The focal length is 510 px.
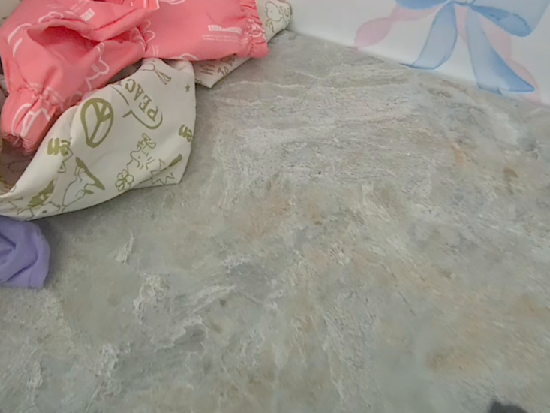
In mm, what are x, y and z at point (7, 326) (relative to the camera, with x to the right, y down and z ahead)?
(-168, 68, 315)

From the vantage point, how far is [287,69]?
0.510 meters

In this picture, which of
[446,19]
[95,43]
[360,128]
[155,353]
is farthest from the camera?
[446,19]

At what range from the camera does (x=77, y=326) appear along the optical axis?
1.044ft

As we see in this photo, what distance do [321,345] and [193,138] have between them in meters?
0.204

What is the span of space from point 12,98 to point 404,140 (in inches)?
12.32

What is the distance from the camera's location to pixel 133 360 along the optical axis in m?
0.306

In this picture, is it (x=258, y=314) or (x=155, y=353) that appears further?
(x=258, y=314)

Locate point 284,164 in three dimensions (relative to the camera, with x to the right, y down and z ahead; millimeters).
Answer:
(6, -35, 421)

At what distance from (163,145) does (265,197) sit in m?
0.087

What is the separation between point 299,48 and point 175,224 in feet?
0.843

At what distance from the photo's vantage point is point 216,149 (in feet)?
1.402

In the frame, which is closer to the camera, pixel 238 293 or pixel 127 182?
pixel 238 293

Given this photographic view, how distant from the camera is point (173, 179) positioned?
39.5 centimetres

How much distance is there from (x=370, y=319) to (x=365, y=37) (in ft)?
1.103

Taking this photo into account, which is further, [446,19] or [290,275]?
[446,19]

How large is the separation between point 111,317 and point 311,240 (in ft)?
0.470

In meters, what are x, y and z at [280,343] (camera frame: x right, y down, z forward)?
(0.001, 0.076, 0.319)

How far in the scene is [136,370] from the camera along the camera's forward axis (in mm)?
303

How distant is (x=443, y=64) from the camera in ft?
1.764

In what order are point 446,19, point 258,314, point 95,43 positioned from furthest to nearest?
point 446,19, point 95,43, point 258,314

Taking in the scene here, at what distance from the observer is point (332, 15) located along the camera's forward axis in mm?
559

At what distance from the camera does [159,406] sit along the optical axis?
0.955ft
